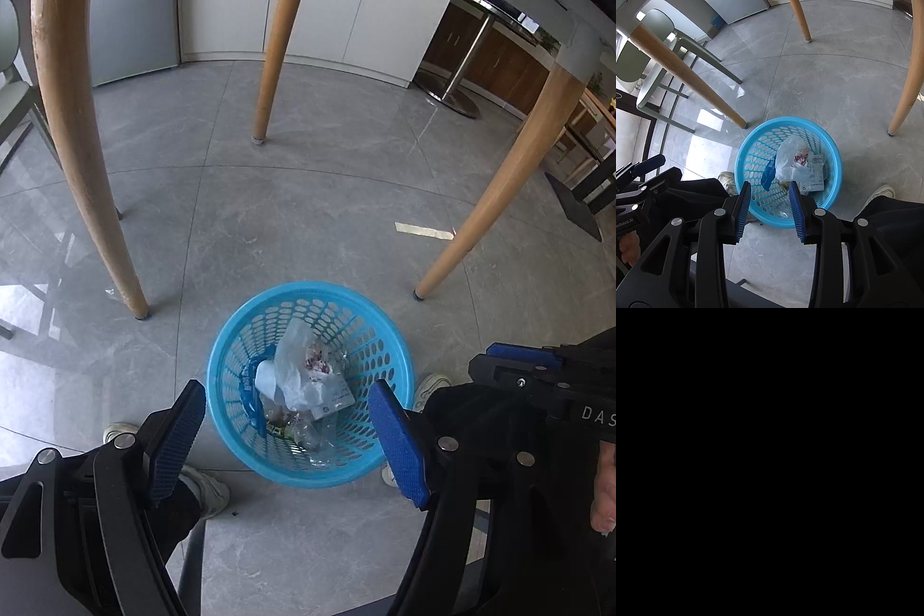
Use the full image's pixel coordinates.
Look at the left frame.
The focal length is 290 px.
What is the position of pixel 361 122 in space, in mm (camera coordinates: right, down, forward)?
(203, -660, 882)

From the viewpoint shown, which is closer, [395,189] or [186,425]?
[186,425]

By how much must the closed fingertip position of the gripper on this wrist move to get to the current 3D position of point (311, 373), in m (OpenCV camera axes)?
(0.016, 0.056, 0.281)

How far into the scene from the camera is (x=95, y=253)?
55.3cm

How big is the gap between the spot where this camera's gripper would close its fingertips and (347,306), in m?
0.268

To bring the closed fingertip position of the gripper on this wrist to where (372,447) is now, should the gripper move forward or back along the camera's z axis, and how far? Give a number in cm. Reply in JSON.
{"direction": "forward", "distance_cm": 19.8}

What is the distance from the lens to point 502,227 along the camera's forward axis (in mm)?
855

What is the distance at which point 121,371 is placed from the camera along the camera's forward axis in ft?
1.602

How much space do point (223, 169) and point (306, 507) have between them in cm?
81.9

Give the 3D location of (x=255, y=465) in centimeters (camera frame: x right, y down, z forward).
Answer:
(-5.5, 17.3, 28.4)

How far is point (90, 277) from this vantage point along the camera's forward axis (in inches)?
20.98

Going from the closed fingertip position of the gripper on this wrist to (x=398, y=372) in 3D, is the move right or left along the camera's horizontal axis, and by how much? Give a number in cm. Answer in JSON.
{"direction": "right", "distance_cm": 12.3}

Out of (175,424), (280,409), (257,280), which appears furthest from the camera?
(257,280)

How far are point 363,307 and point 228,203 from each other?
46.3 centimetres

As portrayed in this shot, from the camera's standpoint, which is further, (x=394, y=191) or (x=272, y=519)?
(x=394, y=191)

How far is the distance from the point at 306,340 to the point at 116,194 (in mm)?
643

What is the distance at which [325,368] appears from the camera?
16.55 inches

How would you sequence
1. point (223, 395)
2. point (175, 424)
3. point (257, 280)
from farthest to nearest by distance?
point (257, 280) → point (223, 395) → point (175, 424)

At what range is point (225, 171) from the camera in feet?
2.268

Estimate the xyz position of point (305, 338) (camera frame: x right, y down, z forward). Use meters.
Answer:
(-0.003, 0.044, 0.418)

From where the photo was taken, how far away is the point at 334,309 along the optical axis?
406 mm

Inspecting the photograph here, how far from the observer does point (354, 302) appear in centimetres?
37.6

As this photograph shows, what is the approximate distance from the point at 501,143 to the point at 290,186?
4.312 ft

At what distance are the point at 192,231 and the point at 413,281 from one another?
21.05 inches

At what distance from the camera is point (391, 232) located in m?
0.723

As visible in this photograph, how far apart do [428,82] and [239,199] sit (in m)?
1.417

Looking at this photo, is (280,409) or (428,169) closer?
(280,409)
